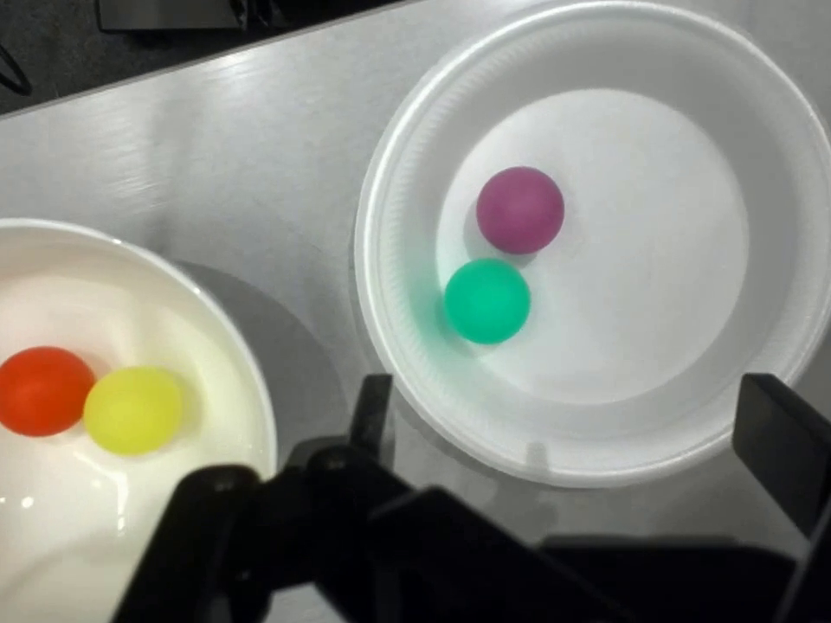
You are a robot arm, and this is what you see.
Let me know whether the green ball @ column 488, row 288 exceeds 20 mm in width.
Yep.
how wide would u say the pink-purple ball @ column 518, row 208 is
Around 39 mm across.
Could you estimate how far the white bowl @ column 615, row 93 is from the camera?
Depth: 301 mm.
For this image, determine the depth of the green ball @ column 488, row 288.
Estimated at 287 mm.
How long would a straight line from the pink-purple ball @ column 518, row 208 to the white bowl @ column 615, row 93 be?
Around 80 mm.
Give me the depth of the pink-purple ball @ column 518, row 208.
I'd estimate 278 mm.
